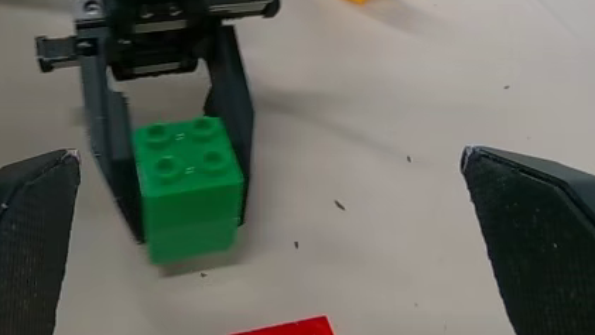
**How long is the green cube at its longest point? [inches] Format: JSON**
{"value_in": 1.8}

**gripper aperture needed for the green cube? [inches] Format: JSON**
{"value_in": 1.2}

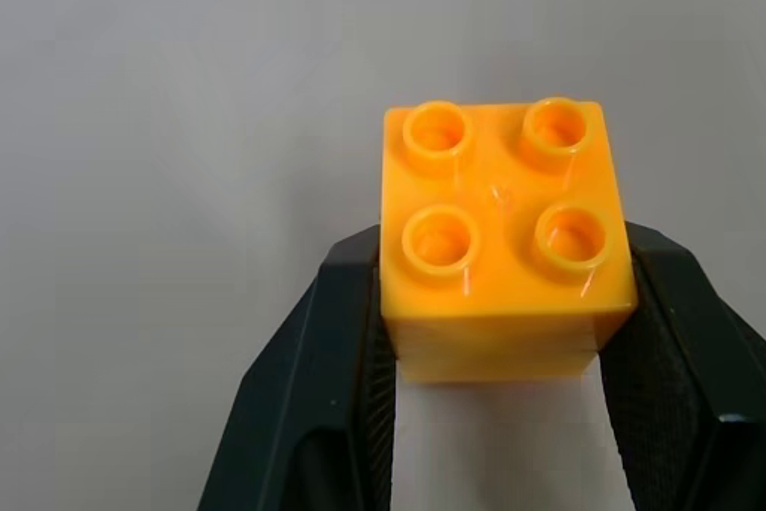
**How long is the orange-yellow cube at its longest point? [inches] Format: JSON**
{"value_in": 1.8}

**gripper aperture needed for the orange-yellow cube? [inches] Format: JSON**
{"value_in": 1.3}

